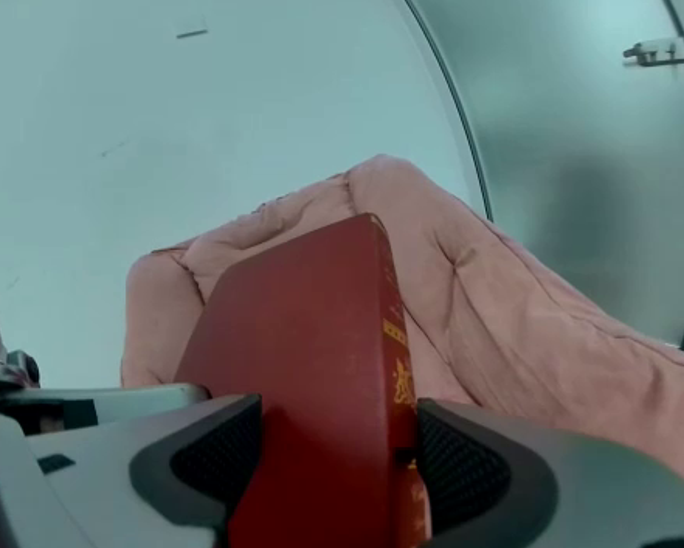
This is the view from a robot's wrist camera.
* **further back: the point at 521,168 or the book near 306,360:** the point at 521,168
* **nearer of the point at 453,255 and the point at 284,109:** the point at 453,255
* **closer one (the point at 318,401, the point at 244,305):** the point at 318,401
